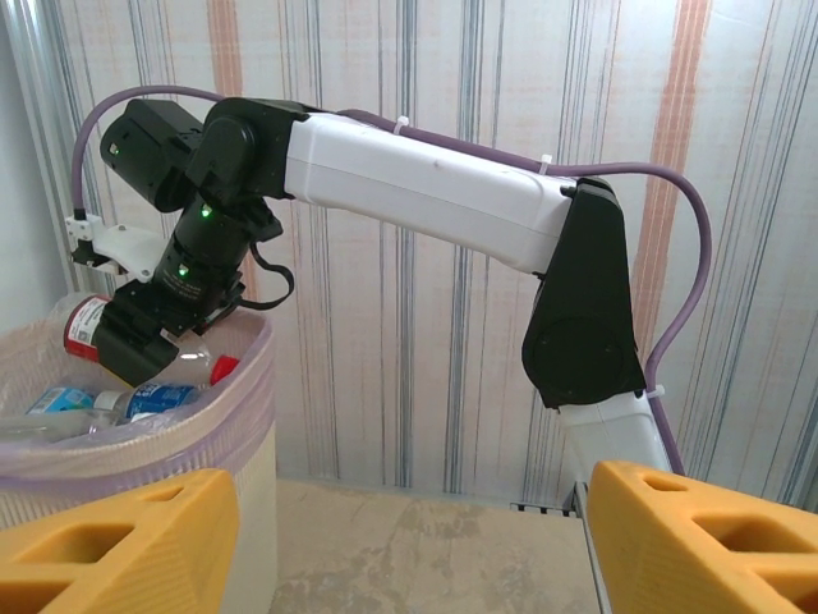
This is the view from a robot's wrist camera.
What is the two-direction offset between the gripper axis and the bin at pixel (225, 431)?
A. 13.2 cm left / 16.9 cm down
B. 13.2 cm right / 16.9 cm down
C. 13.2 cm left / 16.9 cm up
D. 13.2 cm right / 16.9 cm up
A
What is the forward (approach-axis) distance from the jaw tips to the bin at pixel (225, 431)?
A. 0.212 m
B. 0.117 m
A
